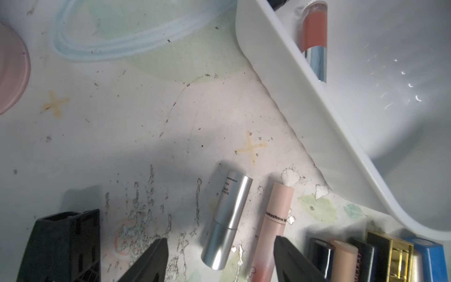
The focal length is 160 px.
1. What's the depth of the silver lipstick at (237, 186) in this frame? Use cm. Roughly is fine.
13 cm, roughly.
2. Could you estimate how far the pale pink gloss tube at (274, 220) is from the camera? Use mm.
Approximately 140 mm.
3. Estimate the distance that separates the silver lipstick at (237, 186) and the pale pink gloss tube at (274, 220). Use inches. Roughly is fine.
About 2 in apart.
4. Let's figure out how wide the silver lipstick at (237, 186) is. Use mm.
Roughly 22 mm.
